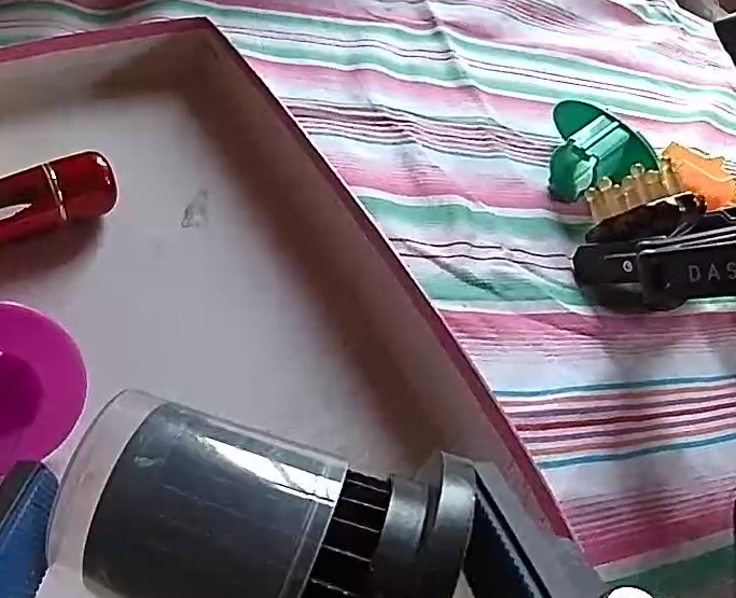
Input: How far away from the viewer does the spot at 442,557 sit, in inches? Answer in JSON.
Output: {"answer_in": 3.6}
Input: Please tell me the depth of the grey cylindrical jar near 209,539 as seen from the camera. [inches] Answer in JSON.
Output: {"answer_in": 3.6}
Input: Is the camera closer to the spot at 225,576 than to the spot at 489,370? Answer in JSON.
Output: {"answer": true}
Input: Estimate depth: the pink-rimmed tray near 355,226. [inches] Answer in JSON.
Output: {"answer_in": 9.1}
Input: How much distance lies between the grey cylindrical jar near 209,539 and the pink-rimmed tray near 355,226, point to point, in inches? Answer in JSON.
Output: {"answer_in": 6.1}
